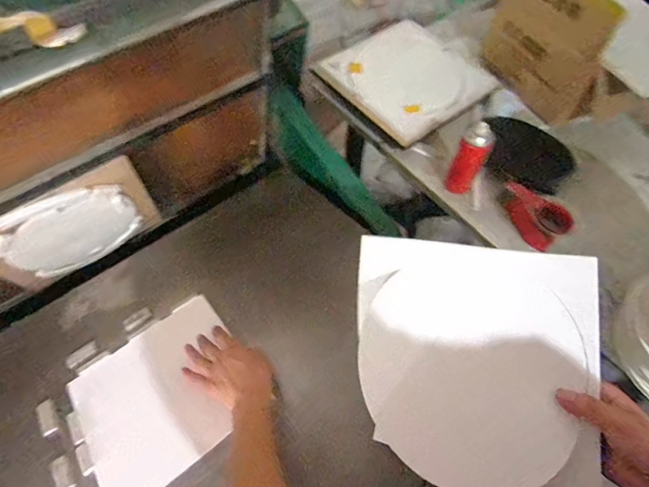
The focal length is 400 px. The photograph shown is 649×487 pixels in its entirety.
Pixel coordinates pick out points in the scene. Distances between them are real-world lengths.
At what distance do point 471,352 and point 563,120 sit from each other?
0.904m

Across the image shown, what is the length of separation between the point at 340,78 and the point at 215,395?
2.714ft

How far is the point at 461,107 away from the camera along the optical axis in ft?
3.424

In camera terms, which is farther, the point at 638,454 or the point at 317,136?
the point at 317,136

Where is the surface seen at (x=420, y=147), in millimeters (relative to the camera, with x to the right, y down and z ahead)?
(241, -239, 1004)

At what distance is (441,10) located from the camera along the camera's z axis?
238.1 centimetres

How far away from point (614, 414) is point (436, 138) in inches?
29.97

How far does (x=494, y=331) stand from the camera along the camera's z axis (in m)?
0.448

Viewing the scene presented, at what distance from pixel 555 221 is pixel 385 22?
4.405 ft

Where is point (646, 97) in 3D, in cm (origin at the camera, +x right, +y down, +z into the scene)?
(71.8, -32.6, 89.9)

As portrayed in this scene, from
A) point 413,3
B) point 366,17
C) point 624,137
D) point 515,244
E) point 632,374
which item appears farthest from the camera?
point 413,3

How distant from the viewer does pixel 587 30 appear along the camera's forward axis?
85.2cm

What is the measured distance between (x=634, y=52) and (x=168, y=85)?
3.184ft

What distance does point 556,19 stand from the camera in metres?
0.908

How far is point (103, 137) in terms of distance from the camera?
29.72 inches

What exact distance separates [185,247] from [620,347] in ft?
2.776

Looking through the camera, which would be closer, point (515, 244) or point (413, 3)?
point (515, 244)

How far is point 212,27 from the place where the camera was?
28.49 inches

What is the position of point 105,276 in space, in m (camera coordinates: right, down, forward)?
(-0.457, 0.069, 0.835)

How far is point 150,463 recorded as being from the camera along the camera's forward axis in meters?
0.584

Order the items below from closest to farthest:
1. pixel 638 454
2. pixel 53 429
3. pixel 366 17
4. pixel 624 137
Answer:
pixel 638 454
pixel 53 429
pixel 624 137
pixel 366 17

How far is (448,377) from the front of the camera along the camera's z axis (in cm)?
42.9

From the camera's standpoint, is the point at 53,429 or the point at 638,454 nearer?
the point at 638,454
